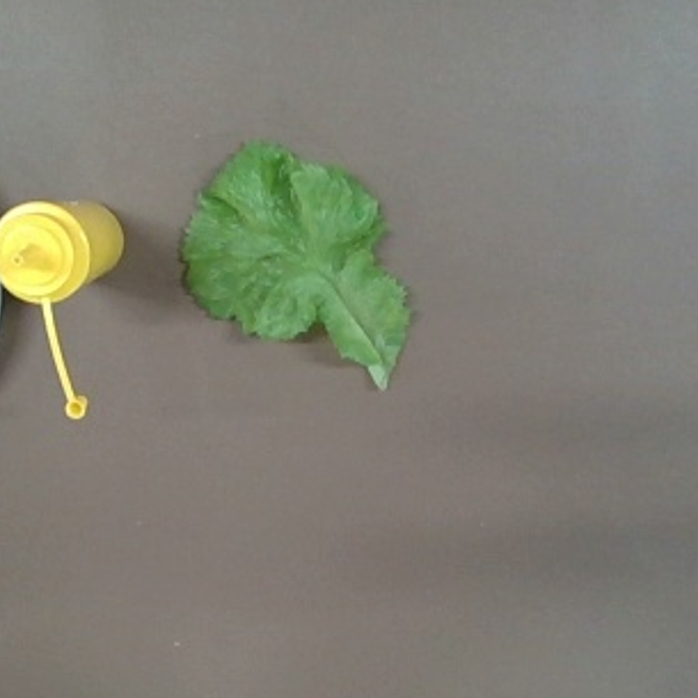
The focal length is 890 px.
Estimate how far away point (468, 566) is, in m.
0.622
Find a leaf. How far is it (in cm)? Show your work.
Pixel: (287, 229)
Edge pixels: (198, 211), (405, 297)
Apparent size = √((405 − 198)² + (297 − 211)²) = 224 px
Real size ≈ 14.0 cm
Distance from the camera = focal length × real size ÷ apparent size = 890 × 14.0 ÷ 224 = 55.6 cm
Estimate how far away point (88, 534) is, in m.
0.611
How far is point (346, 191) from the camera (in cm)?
52.8
